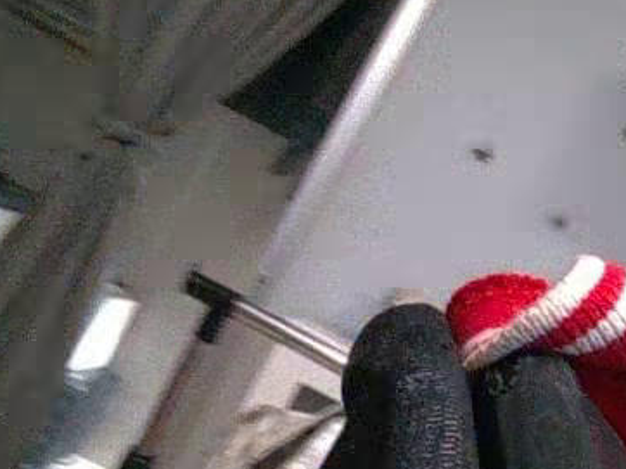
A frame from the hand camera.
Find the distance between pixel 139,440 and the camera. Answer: 696 millimeters
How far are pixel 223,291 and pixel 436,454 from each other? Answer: 655 millimeters
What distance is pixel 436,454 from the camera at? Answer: 60 millimeters
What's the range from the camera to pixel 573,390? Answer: 68 millimeters
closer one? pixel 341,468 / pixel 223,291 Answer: pixel 341,468
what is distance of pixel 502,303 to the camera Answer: 82 millimeters
